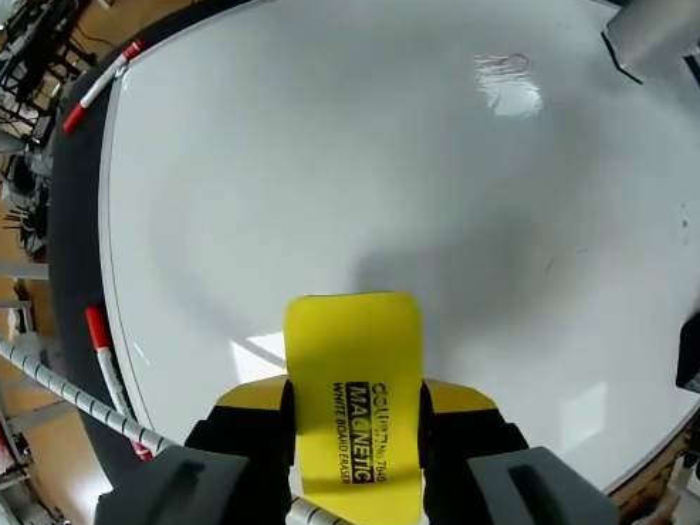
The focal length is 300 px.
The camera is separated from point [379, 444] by 8.8 cm.
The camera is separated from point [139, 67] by 21.2 cm.
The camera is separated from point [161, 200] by 19.5 cm.
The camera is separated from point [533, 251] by 17.4 cm.
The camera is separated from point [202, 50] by 20.5 cm.
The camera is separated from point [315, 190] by 18.6 cm.
